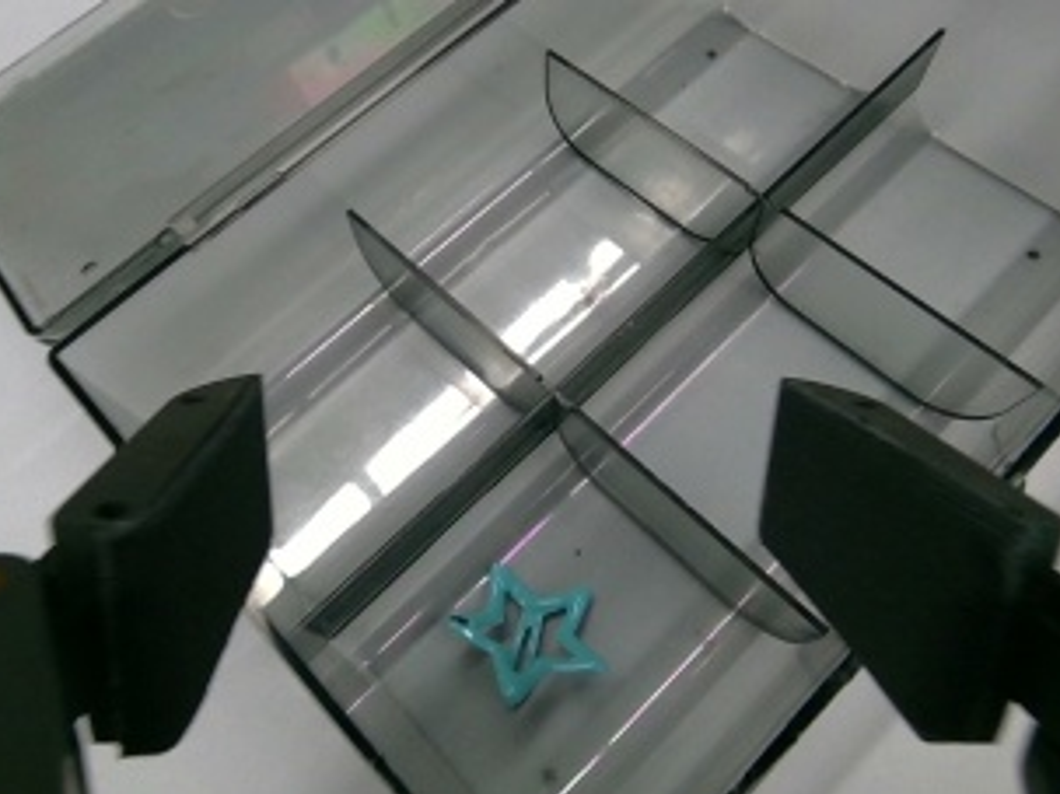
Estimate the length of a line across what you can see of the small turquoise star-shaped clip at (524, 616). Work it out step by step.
True size ~ 2.3 cm
Edges: (493, 572), (566, 675)
Size in pixels = sqrt((566 - 493)**2 + (675 - 572)**2) = 126 px
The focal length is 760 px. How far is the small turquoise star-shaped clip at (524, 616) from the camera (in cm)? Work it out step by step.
Depth = focal length * true size / size in pixels = 760 * 2.3 / 126 = 13.9 cm
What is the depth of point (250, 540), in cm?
8.6
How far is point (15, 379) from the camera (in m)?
0.180
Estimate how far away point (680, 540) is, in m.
0.141
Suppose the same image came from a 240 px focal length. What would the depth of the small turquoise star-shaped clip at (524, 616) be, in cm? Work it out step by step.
Depth = focal length * true size / size in pixels = 240 * 2.3 / 126 = 4.4 cm
